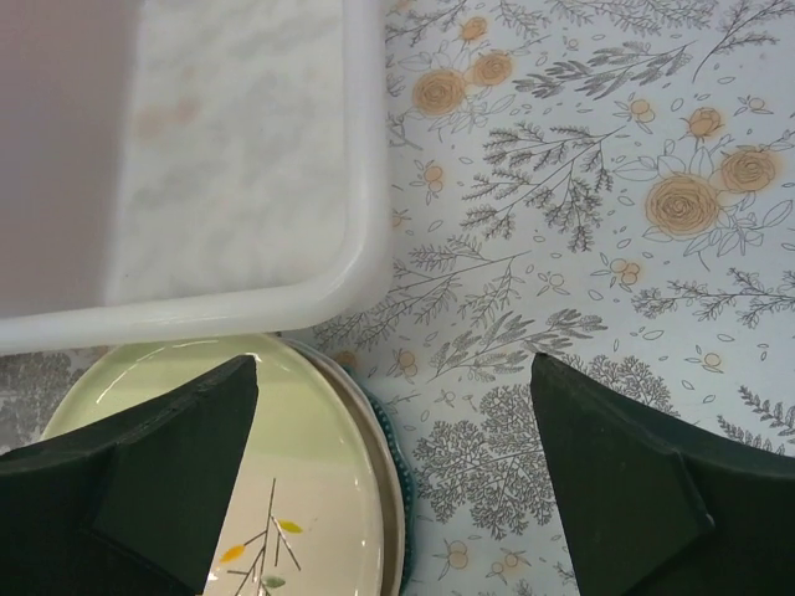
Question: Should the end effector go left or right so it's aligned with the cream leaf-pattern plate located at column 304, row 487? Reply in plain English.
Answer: Hmm, left.

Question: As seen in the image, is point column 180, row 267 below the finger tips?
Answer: No.

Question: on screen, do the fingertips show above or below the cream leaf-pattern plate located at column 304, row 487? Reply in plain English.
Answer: In the photo, the fingertips are above the cream leaf-pattern plate located at column 304, row 487.

